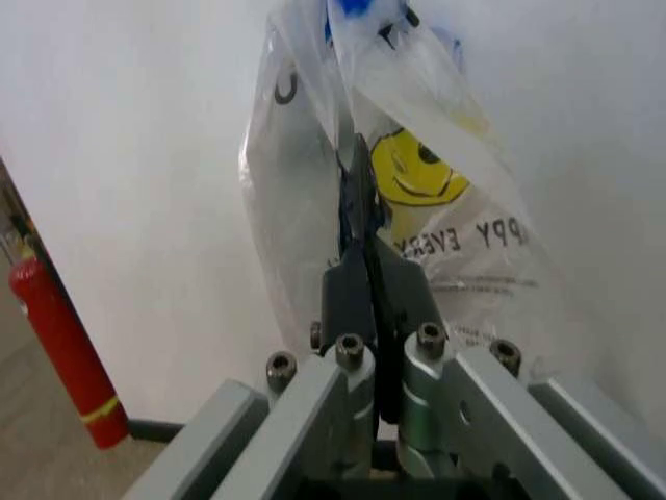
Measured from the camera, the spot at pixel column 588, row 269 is 40 cm away.
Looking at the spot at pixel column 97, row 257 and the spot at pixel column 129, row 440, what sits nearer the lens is the spot at pixel column 97, row 257.
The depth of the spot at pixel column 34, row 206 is 72 cm.
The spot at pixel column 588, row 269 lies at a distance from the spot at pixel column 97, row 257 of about 86 cm.
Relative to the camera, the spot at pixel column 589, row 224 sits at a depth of 38 cm.
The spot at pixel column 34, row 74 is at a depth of 59 cm.
